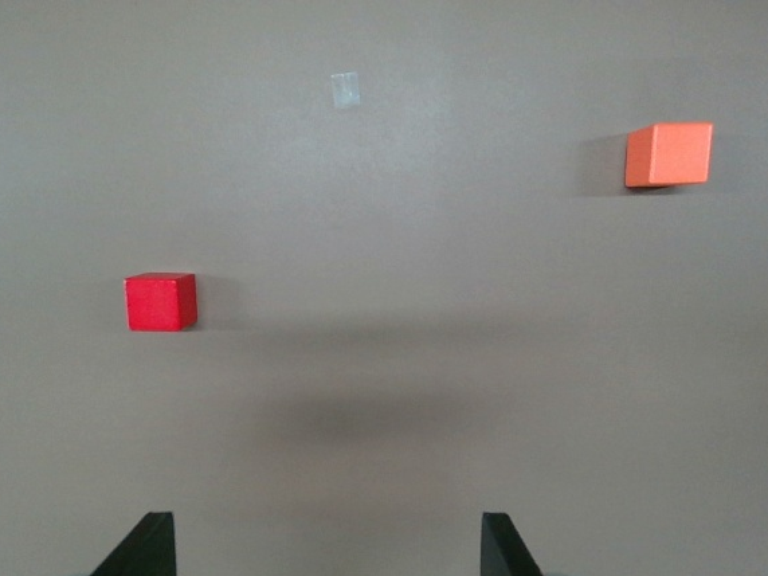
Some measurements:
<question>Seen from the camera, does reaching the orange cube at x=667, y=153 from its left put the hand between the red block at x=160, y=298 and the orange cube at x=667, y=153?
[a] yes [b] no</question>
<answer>a</answer>
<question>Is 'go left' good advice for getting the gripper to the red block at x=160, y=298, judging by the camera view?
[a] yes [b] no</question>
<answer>a</answer>
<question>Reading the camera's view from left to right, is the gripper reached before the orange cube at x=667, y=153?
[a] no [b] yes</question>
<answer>b</answer>
